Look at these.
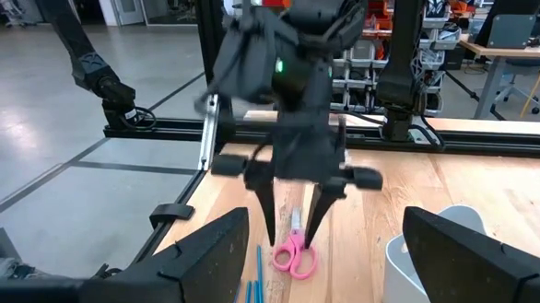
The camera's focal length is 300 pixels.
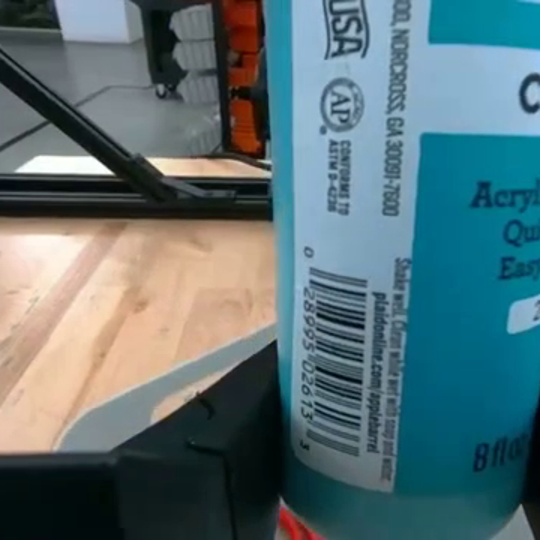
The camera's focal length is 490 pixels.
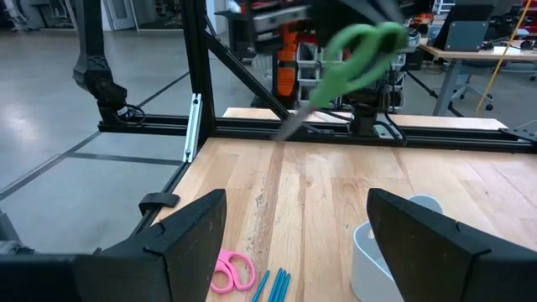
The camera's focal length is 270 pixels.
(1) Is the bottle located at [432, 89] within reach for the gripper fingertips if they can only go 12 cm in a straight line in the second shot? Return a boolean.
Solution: True
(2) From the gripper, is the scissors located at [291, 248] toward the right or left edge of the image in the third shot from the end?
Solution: left
